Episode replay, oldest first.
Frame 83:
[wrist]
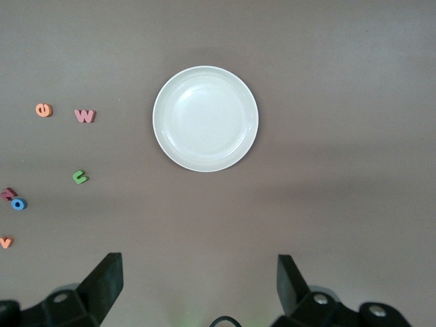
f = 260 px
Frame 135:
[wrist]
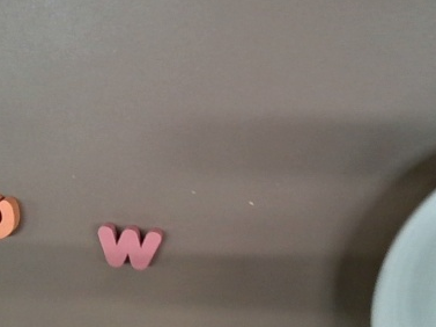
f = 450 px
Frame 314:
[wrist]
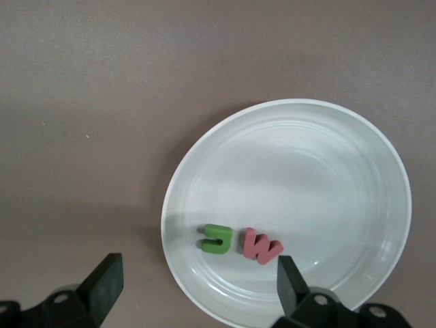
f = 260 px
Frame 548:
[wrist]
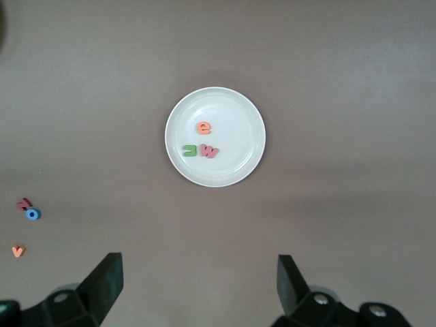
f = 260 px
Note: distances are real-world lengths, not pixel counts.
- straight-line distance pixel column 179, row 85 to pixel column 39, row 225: 45 cm
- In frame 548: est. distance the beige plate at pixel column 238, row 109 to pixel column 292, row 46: 16 cm
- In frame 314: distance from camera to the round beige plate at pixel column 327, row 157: 22 cm
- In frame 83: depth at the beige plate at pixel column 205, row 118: 52 cm
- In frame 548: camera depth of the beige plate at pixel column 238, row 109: 52 cm
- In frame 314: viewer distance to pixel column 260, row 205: 22 cm
